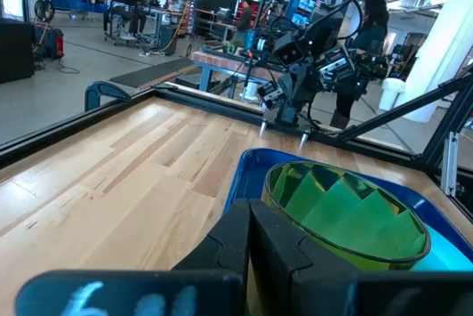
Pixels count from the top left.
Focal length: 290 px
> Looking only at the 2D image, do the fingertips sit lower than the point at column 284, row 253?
no
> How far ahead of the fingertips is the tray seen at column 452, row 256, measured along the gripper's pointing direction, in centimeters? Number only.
20.2
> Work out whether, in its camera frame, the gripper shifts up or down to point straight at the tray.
down
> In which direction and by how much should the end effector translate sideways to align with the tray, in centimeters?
27.7 right
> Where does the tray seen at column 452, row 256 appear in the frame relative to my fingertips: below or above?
below
